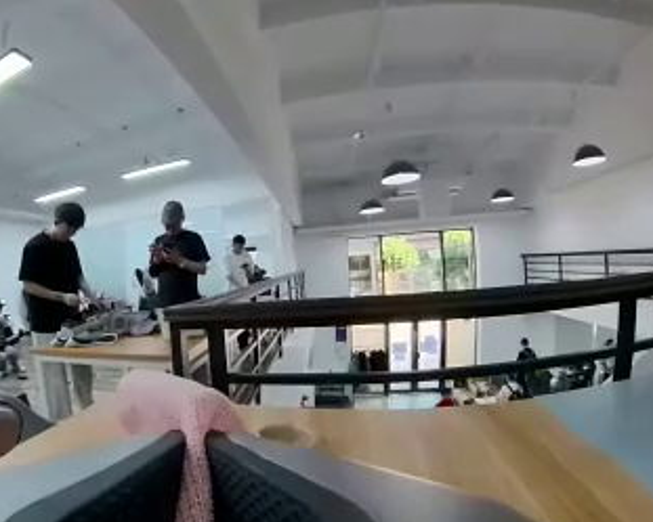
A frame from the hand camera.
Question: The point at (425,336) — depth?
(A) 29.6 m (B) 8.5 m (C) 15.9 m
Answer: (B)

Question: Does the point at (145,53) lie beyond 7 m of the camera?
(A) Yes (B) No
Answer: (B)

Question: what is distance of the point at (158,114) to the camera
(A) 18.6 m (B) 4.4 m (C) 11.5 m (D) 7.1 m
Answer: (B)

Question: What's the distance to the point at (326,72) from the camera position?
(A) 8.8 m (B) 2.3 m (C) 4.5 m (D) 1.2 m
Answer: (C)

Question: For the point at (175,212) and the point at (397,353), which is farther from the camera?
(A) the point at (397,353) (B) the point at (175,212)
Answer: (A)

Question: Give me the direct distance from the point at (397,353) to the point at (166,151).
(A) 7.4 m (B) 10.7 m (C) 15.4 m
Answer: (A)

